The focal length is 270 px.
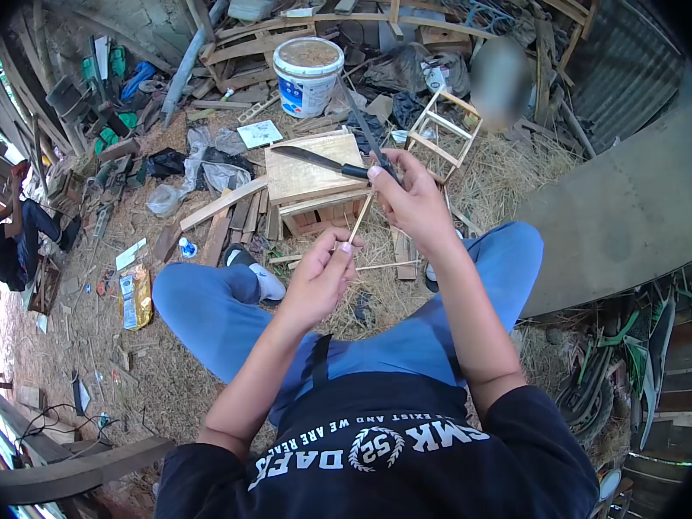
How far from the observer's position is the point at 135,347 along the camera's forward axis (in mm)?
813

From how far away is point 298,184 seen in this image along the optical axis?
73.4 centimetres

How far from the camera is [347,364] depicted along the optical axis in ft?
1.46

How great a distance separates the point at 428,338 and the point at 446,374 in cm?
7.8

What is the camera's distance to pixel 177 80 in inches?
37.70

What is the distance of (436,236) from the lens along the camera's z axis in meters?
0.30

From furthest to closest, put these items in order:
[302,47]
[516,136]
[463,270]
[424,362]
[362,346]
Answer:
[516,136], [302,47], [362,346], [424,362], [463,270]

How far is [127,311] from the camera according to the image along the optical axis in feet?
2.81

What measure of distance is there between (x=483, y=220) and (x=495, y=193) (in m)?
0.14

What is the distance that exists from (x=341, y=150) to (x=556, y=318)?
3.871ft

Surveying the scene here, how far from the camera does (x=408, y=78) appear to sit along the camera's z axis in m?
1.17

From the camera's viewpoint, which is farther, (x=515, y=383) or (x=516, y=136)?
(x=516, y=136)

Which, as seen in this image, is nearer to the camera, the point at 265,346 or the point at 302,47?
the point at 265,346

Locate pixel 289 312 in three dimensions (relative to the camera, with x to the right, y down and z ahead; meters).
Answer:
(-0.065, 0.062, 0.300)

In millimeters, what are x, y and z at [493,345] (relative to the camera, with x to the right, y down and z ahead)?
(207, 119, 317)

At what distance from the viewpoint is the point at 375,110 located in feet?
3.62

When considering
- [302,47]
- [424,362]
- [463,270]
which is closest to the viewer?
[463,270]

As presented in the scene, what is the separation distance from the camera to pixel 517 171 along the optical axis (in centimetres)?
97.0

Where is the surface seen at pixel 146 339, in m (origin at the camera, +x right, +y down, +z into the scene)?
(-0.826, 0.331, 0.839)

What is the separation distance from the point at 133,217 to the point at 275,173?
869mm

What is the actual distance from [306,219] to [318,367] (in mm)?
589

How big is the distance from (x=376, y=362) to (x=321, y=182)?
1.710 ft

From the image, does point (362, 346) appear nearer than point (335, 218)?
Yes
